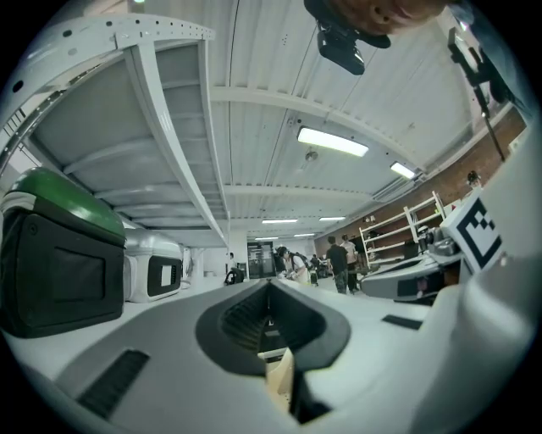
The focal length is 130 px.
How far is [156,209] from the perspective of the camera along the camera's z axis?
20.90 inches

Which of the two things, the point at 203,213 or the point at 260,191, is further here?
the point at 260,191

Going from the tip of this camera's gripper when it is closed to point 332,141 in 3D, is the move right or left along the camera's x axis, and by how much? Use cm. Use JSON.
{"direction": "right", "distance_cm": 79.3}

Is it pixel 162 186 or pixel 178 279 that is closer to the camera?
pixel 162 186

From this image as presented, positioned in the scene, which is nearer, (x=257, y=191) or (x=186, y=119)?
(x=186, y=119)

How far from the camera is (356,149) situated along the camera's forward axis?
1523 mm

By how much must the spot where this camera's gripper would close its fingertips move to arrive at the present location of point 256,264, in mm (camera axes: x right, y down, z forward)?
(-605, 1907, 4997)

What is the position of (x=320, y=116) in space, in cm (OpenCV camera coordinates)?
(59.6, -121.2, 122.6)

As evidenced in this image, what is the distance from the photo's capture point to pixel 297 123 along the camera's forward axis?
151.6 centimetres

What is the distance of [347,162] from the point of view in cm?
230.1

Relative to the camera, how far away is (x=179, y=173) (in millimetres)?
301

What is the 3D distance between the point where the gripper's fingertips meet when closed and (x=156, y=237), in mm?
511

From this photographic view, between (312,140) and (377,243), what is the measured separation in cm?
490.4

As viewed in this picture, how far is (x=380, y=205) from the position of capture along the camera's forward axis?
12.832 feet

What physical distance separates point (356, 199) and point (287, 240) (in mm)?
3048

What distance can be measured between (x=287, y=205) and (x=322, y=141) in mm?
2559

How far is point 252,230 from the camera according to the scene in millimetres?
5031

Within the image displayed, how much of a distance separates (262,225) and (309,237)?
2.197m

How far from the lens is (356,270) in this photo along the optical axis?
2.780m

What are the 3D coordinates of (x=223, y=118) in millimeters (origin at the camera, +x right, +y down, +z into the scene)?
(-607, -1281, 1333)

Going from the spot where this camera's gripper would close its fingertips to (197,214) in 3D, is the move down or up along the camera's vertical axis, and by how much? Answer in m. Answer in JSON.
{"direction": "up", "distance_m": 0.075}

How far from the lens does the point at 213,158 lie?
75.4 cm

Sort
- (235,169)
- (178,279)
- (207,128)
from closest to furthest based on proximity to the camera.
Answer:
(178,279), (207,128), (235,169)

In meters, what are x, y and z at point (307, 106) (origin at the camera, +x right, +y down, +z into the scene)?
(0.416, -1.245, 1.121)

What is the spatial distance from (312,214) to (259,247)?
2.578 meters

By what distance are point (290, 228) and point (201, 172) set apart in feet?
14.603

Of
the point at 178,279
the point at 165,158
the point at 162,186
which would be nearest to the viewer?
the point at 165,158
